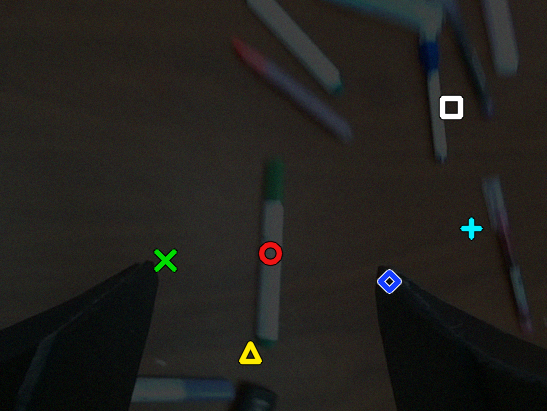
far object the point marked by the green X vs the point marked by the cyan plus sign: the point marked by the cyan plus sign
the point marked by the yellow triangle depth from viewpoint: 284 mm
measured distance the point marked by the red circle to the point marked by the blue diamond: 164 mm
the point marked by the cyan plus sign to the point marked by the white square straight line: 107 mm
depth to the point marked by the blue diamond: 128 mm
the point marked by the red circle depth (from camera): 288 mm
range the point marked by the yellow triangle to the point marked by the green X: 80 mm
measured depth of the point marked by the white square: 379 mm
